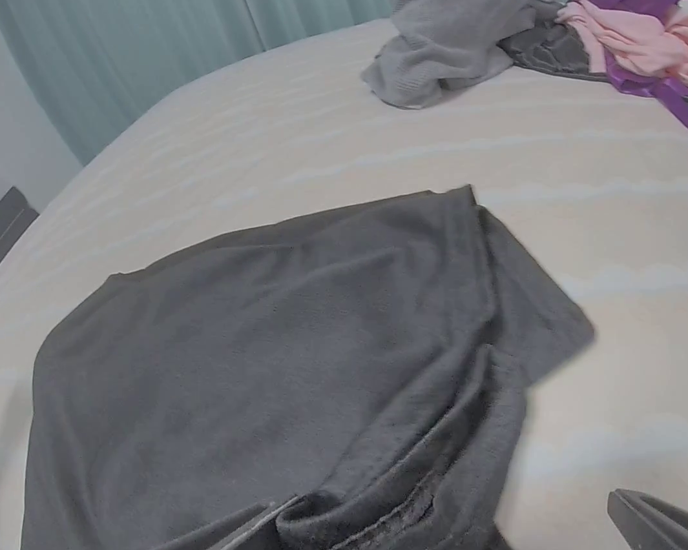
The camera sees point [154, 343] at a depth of 190 millimetres.
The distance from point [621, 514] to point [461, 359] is 77 millimetres.
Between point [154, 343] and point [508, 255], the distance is 199 millimetres.
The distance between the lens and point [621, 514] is 51 millimetres.
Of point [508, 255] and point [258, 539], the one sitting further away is point [508, 255].
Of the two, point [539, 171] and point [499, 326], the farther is point [539, 171].
